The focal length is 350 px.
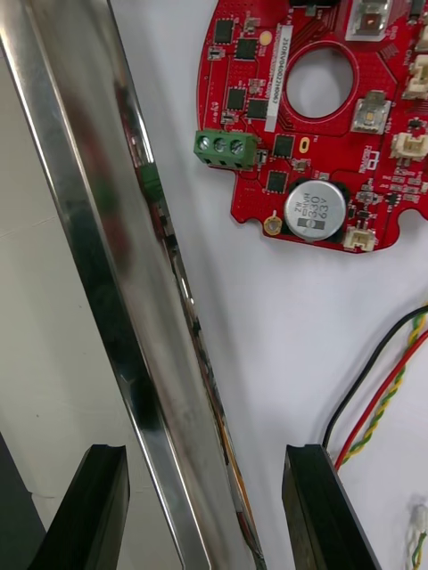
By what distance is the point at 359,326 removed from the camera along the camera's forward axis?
0.121 metres

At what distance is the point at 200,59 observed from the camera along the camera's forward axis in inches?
4.28

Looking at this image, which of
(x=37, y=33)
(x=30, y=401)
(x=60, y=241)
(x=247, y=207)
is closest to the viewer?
(x=37, y=33)

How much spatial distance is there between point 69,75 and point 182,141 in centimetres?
3.8

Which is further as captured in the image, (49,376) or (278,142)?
(49,376)

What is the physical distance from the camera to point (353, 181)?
0.335 feet

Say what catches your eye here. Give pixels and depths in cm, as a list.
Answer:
- tray [335,147]: 10.2 cm

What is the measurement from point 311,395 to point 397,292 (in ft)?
0.159

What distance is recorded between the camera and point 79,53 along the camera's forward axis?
97mm

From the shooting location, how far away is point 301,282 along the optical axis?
0.121m

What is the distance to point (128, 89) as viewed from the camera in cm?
11.1

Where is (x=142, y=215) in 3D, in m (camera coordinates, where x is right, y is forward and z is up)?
(-0.020, 0.111, 0.022)

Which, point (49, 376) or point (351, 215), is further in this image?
point (49, 376)

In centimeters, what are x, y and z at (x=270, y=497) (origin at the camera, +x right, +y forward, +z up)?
(2.7, 14.8, -9.0)

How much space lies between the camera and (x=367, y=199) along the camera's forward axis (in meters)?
0.101

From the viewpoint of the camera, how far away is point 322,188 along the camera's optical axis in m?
0.090

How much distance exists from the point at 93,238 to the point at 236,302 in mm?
55

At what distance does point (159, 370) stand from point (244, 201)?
0.200 feet
